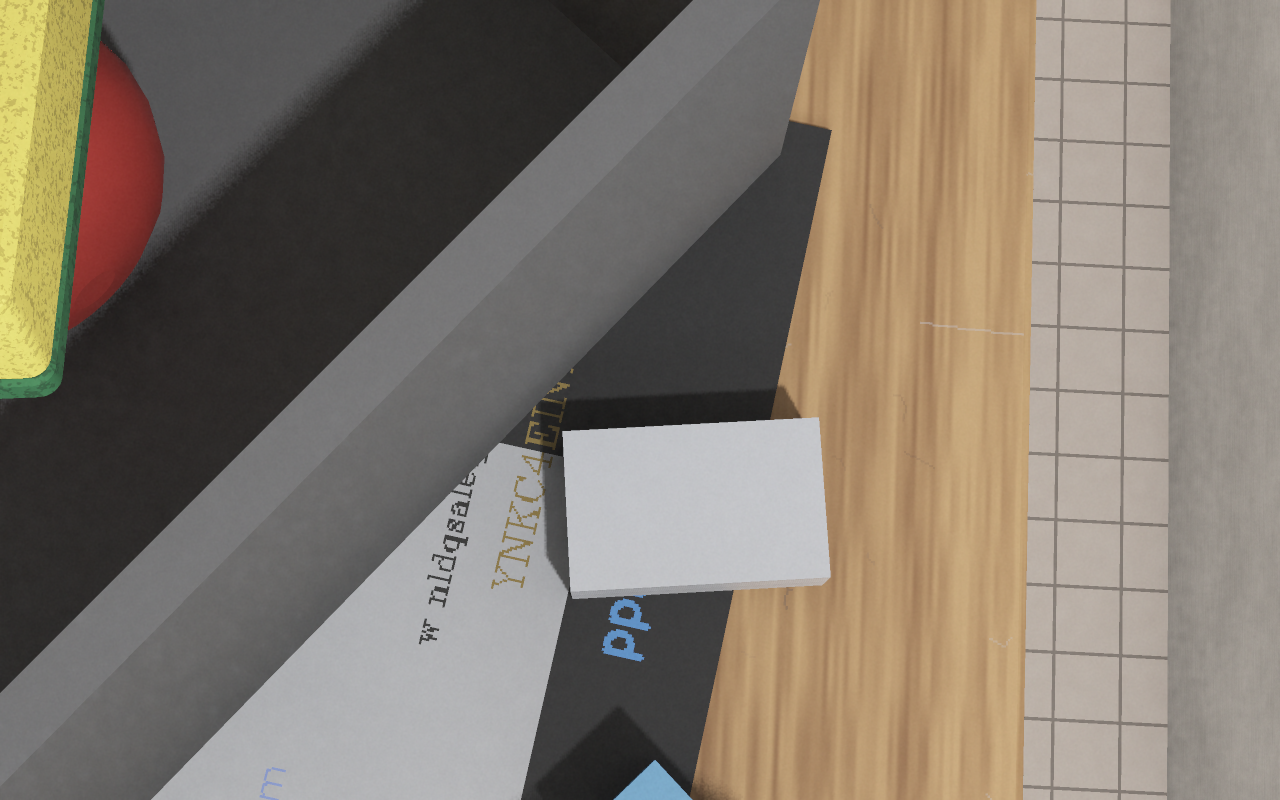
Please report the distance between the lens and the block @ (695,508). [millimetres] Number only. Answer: 430
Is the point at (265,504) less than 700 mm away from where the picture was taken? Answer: Yes
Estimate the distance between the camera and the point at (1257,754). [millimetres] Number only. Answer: 1041
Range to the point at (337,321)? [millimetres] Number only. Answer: 452
